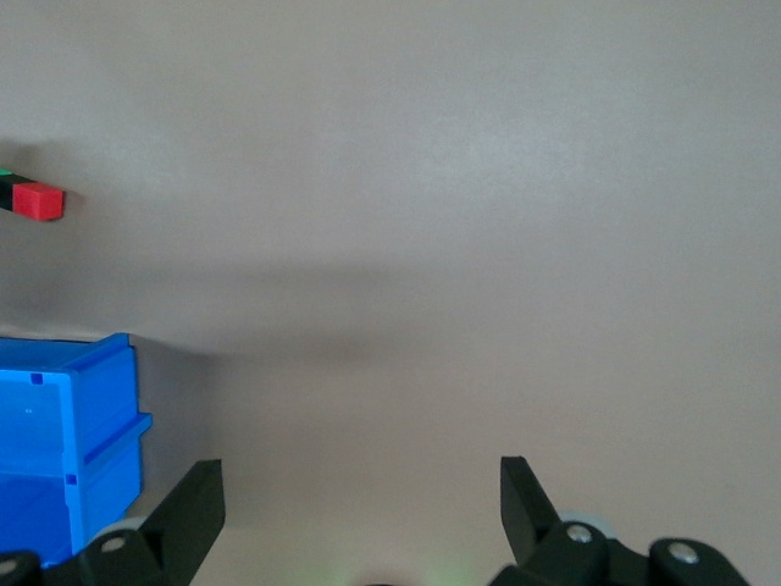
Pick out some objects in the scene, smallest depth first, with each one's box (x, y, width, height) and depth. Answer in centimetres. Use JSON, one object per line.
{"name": "blue plastic bin", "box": [0, 333, 151, 233], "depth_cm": 50.4}
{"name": "red cube", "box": [12, 182, 53, 39], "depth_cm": 57.0}

